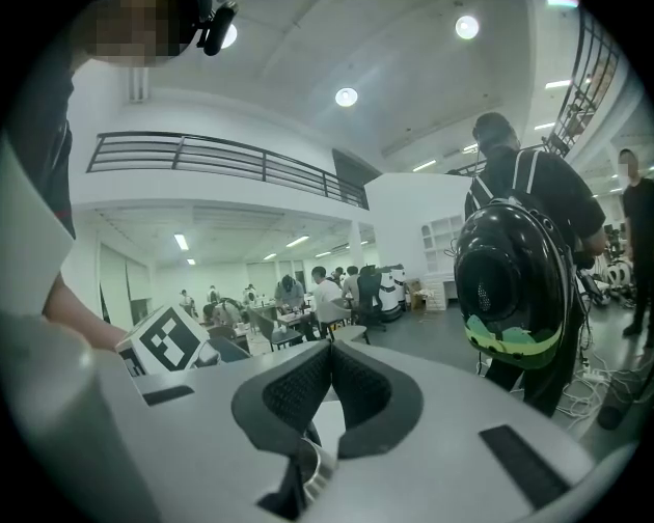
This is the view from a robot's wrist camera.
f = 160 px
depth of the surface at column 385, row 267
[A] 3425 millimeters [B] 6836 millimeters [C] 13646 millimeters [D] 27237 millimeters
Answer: [A] 3425 millimeters
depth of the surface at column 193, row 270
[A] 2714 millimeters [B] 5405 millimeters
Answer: [B] 5405 millimeters
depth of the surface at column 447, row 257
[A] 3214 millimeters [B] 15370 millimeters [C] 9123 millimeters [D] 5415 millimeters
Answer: [A] 3214 millimeters
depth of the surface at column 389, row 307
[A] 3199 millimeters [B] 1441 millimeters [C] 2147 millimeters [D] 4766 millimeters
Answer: [A] 3199 millimeters
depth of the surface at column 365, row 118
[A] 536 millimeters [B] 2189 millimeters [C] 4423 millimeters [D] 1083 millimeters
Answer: [C] 4423 millimeters
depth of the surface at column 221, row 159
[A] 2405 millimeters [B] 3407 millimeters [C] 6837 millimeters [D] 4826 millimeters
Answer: [A] 2405 millimeters
